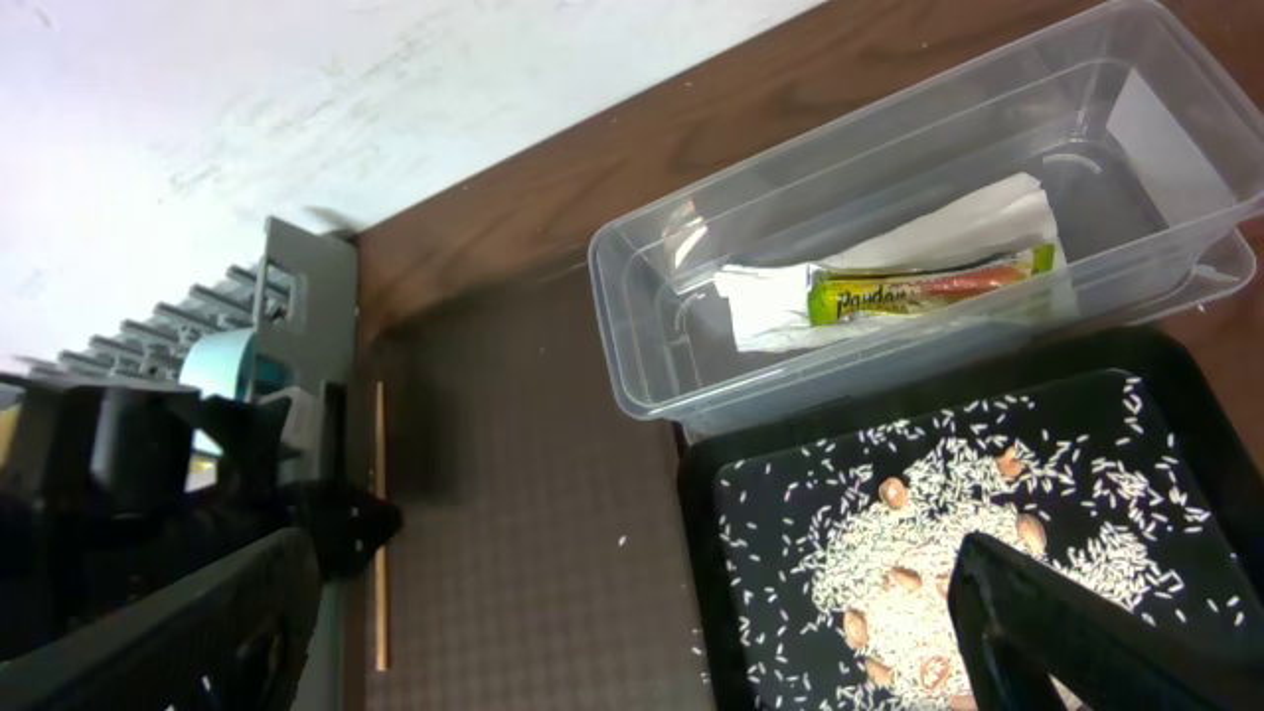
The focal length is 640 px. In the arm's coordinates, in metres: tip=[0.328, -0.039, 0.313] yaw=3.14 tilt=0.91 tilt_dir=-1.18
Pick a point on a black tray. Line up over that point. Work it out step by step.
Black tray: pixel (1138, 352)
Spot straight below the gripper: (873, 610)
Gap right in the image ≈ 0.152 m
Gap up in the image ≈ 0.126 m
Image right, in the arm's axes = (cos(yaw), sin(yaw)) = (cos(3.14), sin(3.14)) = (-1.000, 0.002)
Image up, in the arm's axes = (-sin(yaw), cos(yaw)) = (-0.002, -1.000)
Move = gap right × image right + gap up × image up = 0.152 × (-1.000, 0.002) + 0.126 × (-0.002, -1.000) = (-0.152, -0.126) m
Target = tip + move = (0.328, -0.039) + (-0.152, -0.126) = (0.176, -0.165) m
Distance to move = √((-0.152)² + (-0.126)²) = 0.197 m
Lined up before the move (within 0.02 m)? 0.197 ≥ 0.02, so no
